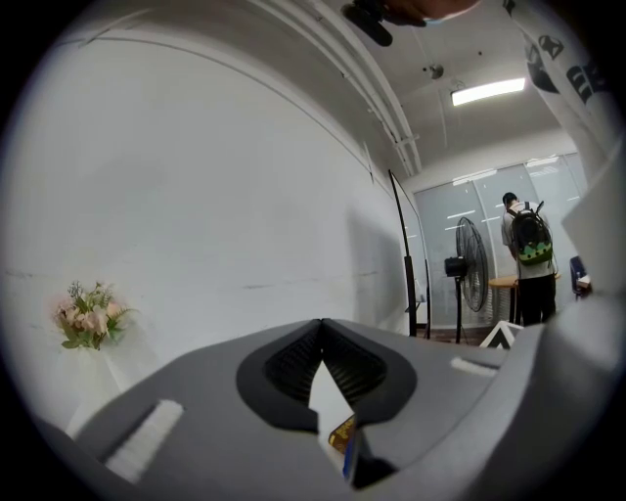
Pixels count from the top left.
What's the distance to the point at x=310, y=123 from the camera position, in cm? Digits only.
81.7
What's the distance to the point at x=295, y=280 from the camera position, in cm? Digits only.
54.6
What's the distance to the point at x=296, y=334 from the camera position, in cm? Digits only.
8.5
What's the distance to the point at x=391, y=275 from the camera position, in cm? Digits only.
138.3
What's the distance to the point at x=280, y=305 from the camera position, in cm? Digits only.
48.0
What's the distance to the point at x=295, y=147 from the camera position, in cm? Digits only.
67.3
